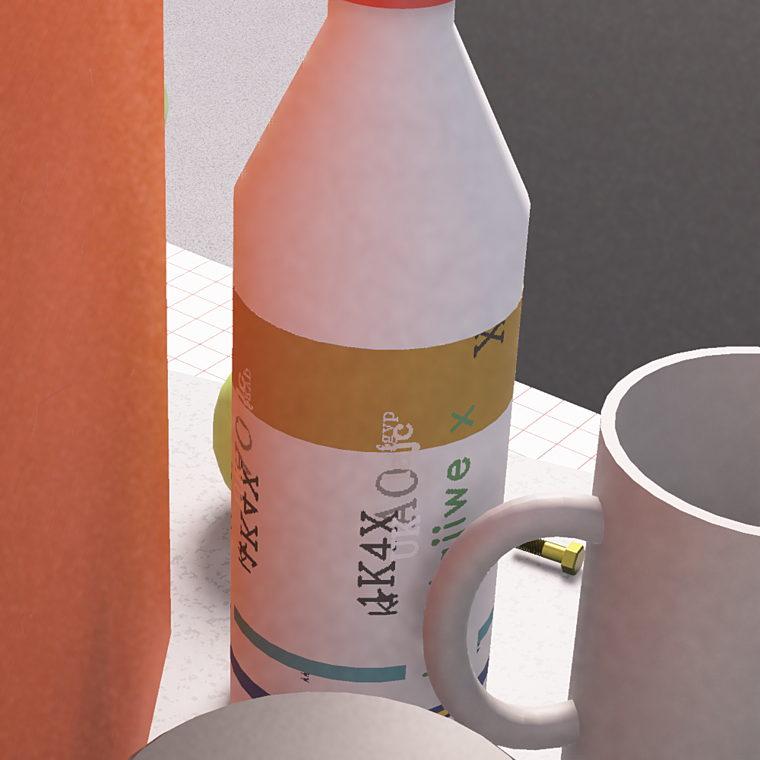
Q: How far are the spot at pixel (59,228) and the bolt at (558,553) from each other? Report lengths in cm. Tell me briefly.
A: Roughly 25.7 cm.
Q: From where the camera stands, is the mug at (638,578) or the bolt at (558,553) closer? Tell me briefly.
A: It's the mug.
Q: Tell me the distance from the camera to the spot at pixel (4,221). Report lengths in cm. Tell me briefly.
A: The spot at pixel (4,221) sits about 27.7 cm away.
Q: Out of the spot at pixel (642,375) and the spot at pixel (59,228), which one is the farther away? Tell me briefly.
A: The spot at pixel (642,375) is further away.
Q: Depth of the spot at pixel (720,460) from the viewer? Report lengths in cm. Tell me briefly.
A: The camera is 46.8 cm from the spot at pixel (720,460).
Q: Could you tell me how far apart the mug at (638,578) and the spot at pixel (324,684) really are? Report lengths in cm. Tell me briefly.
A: It comes to 8.4 cm.
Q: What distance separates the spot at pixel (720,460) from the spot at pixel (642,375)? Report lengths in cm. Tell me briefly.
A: About 3.9 cm.
